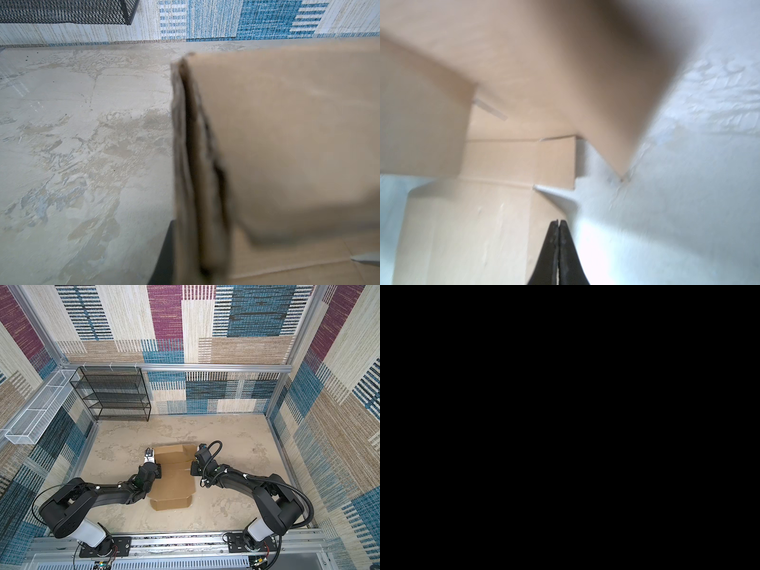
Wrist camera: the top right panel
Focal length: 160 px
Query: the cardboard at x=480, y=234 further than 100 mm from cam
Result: yes
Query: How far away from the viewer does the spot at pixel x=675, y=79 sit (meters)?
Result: approx. 0.149 m
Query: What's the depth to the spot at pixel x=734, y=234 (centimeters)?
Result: approx. 12.2 cm
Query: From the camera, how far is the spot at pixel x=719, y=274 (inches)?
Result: approx. 4.7 in
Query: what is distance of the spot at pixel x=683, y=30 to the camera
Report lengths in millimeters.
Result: approx. 155 mm
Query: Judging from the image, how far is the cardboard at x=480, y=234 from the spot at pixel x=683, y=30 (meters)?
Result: approx. 0.286 m
